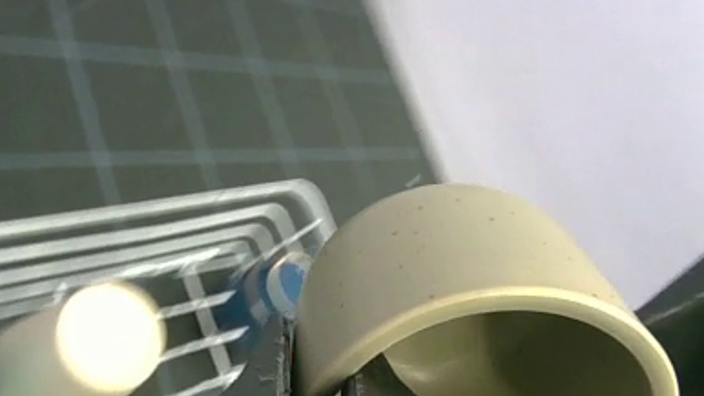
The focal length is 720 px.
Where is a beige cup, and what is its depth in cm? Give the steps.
Position in the image: (451, 280)
Edge pixels: (296, 374), (627, 309)
Apparent size = sqrt((627 - 296)^2 + (374 - 309)^2) = 337 px
Actual size: about 5.2 cm
Distance = focal length * actual size / apparent size = 720 * 5.2 / 337 = 11.1 cm
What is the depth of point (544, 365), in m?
0.151
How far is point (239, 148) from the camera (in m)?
0.710
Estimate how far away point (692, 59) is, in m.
0.748
